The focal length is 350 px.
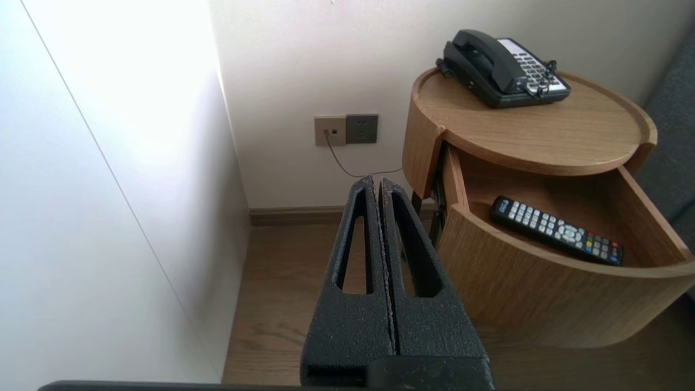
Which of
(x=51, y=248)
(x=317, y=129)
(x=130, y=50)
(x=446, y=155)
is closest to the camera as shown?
(x=51, y=248)

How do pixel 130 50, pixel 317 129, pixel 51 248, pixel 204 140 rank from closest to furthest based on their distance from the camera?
pixel 51 248, pixel 130 50, pixel 204 140, pixel 317 129

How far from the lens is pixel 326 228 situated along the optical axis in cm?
119.0

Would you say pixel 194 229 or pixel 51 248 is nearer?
pixel 51 248

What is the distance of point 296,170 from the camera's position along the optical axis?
42.16 inches

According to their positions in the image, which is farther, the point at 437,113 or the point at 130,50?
the point at 437,113

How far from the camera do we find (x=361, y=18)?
778 millimetres

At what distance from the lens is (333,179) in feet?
3.643

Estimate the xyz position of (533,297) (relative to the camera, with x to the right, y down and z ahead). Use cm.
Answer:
(21.2, 11.1, 39.8)

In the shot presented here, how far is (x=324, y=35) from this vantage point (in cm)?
79.7

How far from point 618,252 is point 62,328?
0.657 meters

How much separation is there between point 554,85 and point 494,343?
653mm

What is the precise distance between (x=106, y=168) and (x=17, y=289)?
0.158 metres

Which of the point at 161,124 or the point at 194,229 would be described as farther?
the point at 194,229

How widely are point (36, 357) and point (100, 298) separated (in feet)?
0.291

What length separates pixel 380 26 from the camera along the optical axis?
793 millimetres

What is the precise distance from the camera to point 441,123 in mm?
572

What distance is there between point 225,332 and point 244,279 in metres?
0.197

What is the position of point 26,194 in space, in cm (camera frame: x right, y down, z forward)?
(-25.9, -0.5, 27.9)

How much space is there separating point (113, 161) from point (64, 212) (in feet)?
0.316

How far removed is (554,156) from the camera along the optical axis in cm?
50.4

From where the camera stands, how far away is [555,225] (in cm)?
51.1

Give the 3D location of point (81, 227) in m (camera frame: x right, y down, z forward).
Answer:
(-0.265, 0.026, 0.344)
